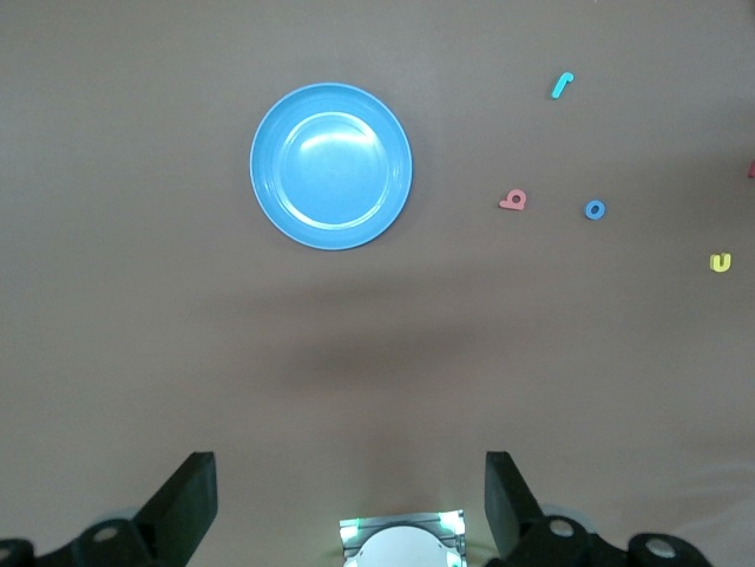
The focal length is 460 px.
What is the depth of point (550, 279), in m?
0.621
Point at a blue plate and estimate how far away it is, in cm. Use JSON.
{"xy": [332, 154], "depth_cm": 56.9}
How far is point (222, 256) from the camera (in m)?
0.601
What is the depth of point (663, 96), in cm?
56.6
